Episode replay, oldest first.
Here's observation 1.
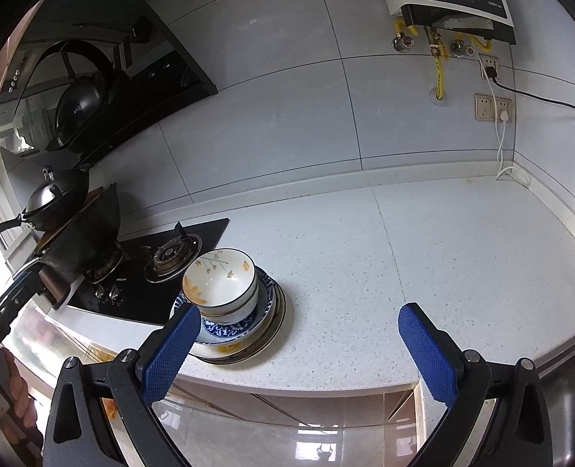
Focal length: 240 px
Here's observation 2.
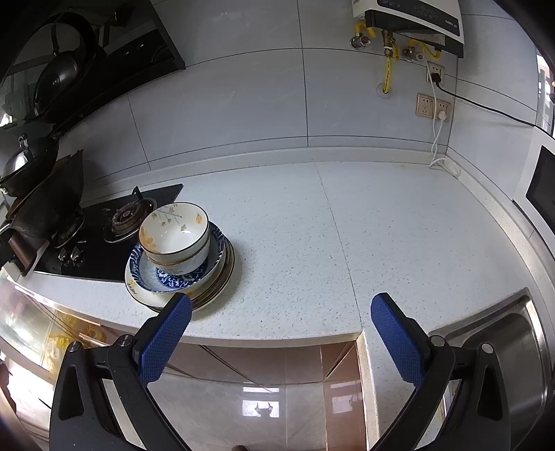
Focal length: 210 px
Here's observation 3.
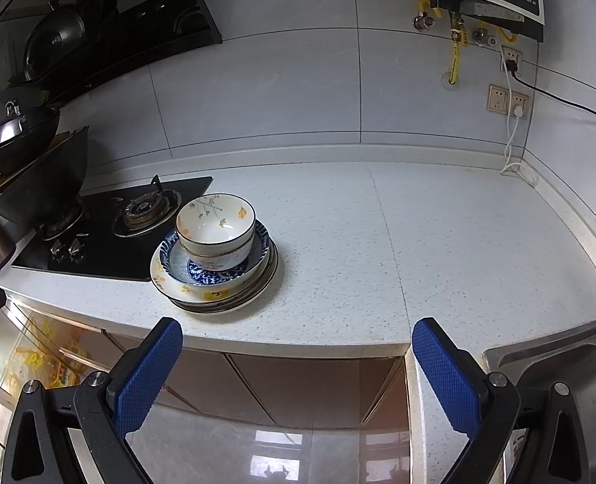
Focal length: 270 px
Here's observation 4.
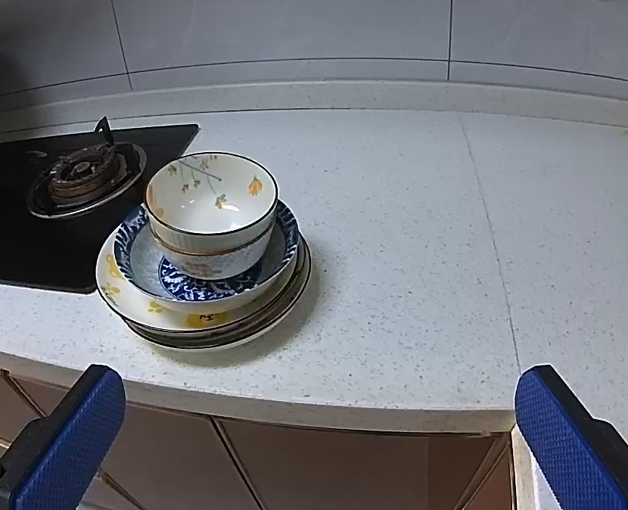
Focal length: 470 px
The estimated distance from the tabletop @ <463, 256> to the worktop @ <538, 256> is 9 cm.
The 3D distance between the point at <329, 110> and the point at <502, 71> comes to 32 cm.
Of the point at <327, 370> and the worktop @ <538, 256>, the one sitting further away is the worktop @ <538, 256>.
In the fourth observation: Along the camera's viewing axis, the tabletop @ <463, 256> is 49 cm out.
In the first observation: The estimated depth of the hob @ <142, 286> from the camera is 58 cm.
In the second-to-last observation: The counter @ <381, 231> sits 52 cm from the camera.
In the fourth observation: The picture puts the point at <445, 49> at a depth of 71 cm.
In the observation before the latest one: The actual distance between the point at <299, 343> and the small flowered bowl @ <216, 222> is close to 24 cm.
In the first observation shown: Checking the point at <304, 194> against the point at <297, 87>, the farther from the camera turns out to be the point at <304, 194>.
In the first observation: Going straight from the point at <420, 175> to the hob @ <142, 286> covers 89 cm.
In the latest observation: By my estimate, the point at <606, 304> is 42 cm from the camera.
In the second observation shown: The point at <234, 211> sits 52 cm from the camera.
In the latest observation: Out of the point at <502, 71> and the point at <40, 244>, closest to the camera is the point at <40, 244>.
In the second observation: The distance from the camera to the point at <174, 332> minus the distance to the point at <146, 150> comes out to -56 cm.
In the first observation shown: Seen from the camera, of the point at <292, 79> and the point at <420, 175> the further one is the point at <420, 175>.
